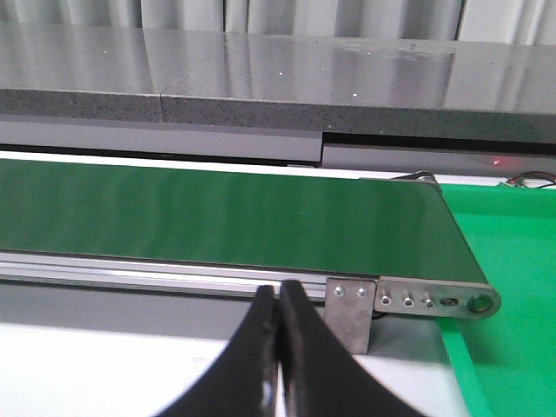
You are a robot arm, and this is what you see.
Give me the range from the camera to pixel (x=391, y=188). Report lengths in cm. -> about 39.6 cm
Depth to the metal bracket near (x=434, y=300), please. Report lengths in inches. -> about 11.1 in
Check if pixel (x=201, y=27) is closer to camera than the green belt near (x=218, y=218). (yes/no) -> no
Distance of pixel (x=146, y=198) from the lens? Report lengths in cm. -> about 37.8 cm
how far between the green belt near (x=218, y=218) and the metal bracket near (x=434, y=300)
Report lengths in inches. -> about 6.9 in
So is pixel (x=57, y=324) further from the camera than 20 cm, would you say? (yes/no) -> yes
